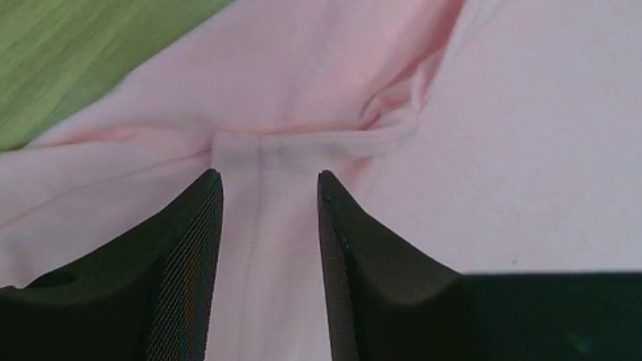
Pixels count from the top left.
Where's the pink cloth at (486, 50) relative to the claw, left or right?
right
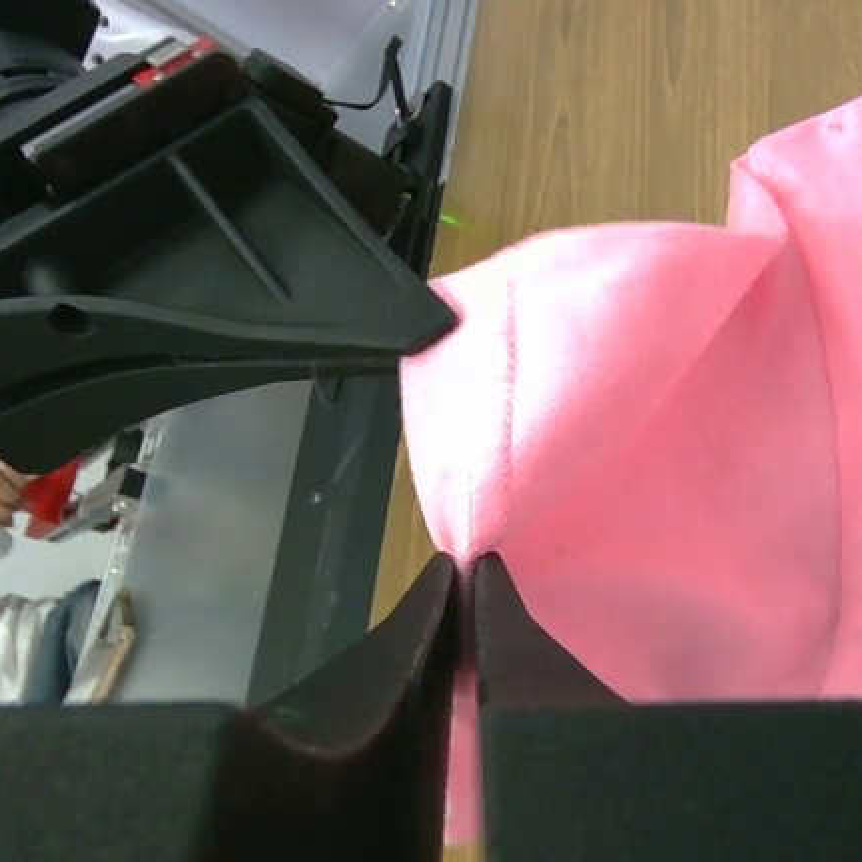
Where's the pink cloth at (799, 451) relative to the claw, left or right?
right
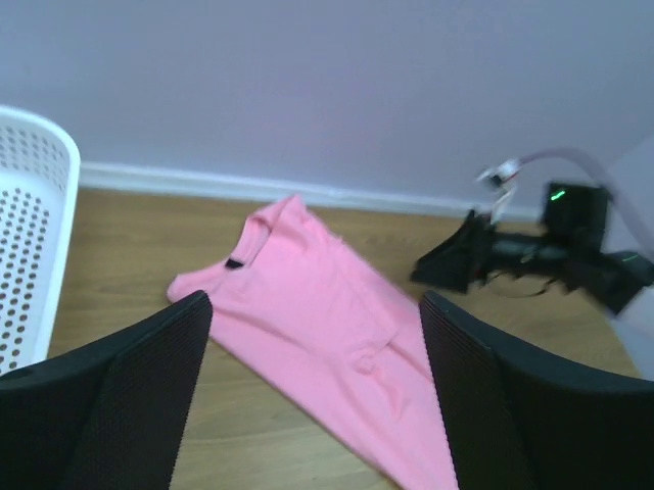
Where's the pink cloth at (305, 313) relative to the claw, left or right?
left
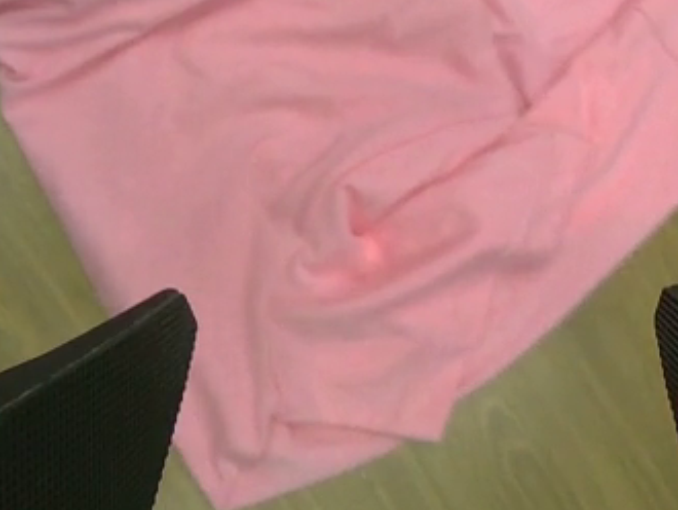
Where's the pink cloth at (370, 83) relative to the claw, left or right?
left
